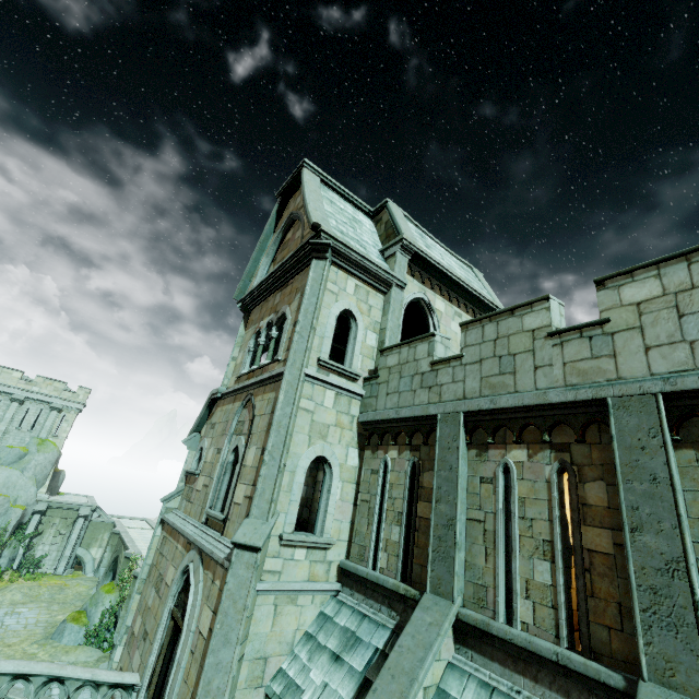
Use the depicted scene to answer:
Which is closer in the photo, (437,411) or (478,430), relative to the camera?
(478,430)

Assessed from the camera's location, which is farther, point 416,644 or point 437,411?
point 437,411

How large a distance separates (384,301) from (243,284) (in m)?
6.71

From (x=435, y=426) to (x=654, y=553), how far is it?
4126 mm

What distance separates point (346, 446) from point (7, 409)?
4042 centimetres

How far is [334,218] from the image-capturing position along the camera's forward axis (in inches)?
481

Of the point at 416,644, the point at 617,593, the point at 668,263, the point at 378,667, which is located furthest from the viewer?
the point at 378,667

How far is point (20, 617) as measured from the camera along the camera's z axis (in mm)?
23875

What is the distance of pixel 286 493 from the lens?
8289 millimetres

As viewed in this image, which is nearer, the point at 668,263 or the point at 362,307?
the point at 668,263

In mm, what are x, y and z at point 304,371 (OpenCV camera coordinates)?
(-1184, 585, 9133)

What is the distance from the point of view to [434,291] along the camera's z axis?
1371cm

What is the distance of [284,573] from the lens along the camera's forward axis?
785cm

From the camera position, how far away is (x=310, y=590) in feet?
26.2

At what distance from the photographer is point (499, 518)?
611 centimetres

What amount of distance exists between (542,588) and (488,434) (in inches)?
97.8

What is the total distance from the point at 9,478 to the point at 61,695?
1322 inches

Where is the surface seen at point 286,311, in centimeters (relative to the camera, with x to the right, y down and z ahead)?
(-201, -121, 1118)

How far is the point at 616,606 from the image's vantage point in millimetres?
4582

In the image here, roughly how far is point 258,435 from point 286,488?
1814 mm

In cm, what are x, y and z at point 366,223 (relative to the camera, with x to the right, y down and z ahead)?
(70, -521, 1443)

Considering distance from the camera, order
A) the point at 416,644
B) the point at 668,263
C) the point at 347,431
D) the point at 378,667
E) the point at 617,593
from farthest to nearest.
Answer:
the point at 347,431, the point at 378,667, the point at 416,644, the point at 668,263, the point at 617,593

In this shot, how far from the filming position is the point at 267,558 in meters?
7.70
